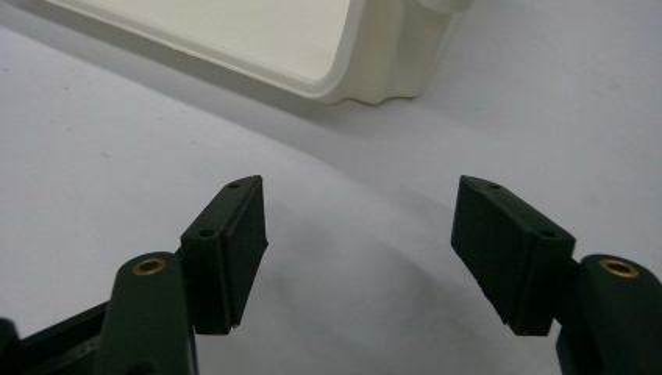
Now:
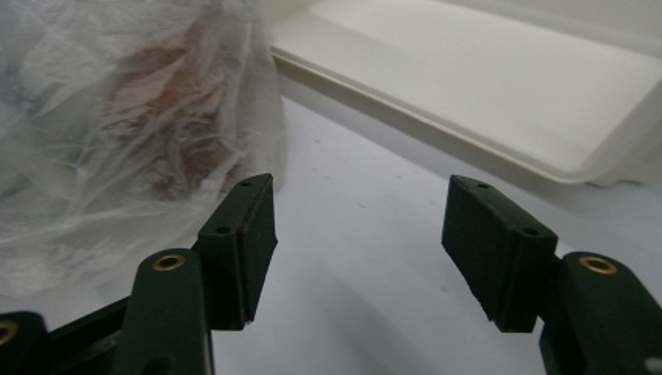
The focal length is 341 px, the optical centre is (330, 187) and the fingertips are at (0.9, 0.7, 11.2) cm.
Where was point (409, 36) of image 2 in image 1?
out of view
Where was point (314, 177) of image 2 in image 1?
[52, 129]
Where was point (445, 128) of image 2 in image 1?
[198, 54]
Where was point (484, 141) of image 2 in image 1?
[235, 62]
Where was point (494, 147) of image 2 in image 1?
[245, 68]
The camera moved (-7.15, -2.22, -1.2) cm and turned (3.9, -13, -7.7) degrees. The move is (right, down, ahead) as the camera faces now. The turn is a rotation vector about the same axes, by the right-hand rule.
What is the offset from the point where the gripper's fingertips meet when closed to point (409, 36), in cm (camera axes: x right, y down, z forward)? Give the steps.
In image 1: out of view, so can't triangulate
Depth by eye ≈ 26.8 cm
Right of the camera = (x − centre x) × depth ÷ focal length = (409 − 330) × 26.8 ÷ 341 = 6.2 cm
Down from the camera = (y − centre y) × depth ÷ focal length = (36 − 187) × 26.8 ÷ 341 = -11.9 cm
Offset = (right, down, depth) − fingertips = (6.2, -11.9, 26.8) − (0.9, 0.7, 11.2) = (5.3, -12.6, 15.6) cm
Between the fingers? no
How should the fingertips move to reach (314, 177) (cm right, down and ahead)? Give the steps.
In image 1: (52, 129)
Lens distortion: small
Corrected for the turn = (52, 129) rotated by (-3.9, 13, 7.7) degrees = (171, 132)
Shift in x = 171 − 314 = -143 px
Pixels from centre = 171 − 330 = -159 px
Depth = (focal length × move right − pixels from centre × move ahead) ÷ shift = (341 × (-7.15) − (-159) × (-1.2)) ÷ (-143) = (-2438.15 − 190.8) ÷ (-143) = -2628.95 ÷ (-143) = 18.4 cm
Right of the camera = (x − centre x) × depth ÷ focal length = (314 − 330) × 18.4 ÷ 341 = -0.9 cm
Down from the camera = (y − centre y) × depth ÷ focal length = (177 − 187) × 18.4 ÷ 341 = -0.5 cm
Offset = (right, down, depth) − fingertips = (-0.9, -0.5, 18.4) − (0.9, 0.7, 11.2) = (-1.8, -1.2, 7.2) cm
Between the fingers? no
